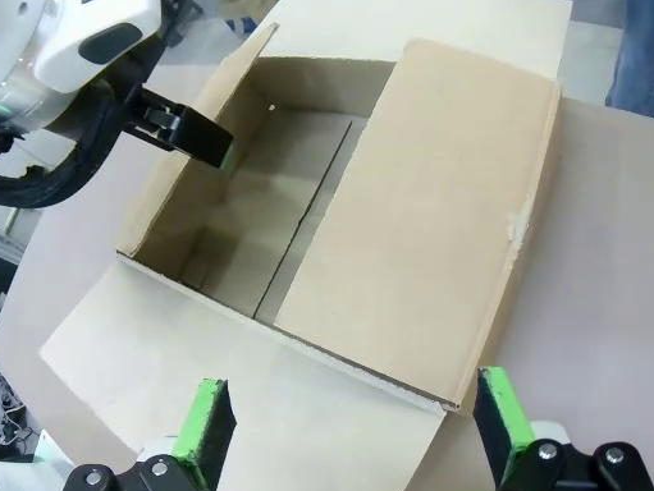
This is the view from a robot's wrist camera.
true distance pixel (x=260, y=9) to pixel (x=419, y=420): 219 cm
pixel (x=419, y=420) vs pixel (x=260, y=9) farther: pixel (x=260, y=9)
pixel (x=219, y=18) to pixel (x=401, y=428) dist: 257 cm
